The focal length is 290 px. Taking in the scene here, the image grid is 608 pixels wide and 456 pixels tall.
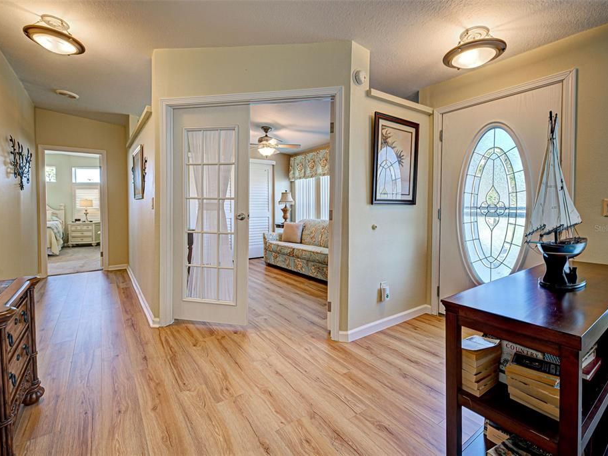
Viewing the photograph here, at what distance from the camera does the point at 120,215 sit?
4.98 m

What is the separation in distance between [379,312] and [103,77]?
367 centimetres

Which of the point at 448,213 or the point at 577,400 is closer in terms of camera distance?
the point at 577,400

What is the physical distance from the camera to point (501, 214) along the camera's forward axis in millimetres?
2636

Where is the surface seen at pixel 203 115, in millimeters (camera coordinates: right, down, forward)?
(-884, -984, 2515)

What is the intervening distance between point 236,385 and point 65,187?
29.0 feet

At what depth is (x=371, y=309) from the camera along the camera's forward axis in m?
2.59

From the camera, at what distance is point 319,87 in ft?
7.66

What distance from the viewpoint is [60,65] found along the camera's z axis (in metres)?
2.75

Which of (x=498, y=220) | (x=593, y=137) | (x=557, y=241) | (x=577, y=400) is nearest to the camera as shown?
(x=577, y=400)

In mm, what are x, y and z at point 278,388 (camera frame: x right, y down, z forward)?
(-159, 971, 1760)

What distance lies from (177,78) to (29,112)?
2.86 meters

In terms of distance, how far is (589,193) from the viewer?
2.18 meters

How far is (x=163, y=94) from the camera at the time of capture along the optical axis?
2.49 metres

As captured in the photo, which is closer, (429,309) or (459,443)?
(459,443)

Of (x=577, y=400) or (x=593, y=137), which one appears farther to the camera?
(x=593, y=137)

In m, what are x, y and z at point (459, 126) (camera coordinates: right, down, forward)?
(1.47, -0.97, 2.84)

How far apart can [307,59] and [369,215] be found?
4.54 ft

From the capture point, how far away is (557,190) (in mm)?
1330

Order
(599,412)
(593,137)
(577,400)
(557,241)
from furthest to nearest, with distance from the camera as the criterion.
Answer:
1. (593,137)
2. (557,241)
3. (599,412)
4. (577,400)

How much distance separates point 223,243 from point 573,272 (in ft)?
7.51

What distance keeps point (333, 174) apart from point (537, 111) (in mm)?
1674

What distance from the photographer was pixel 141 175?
3.21 m
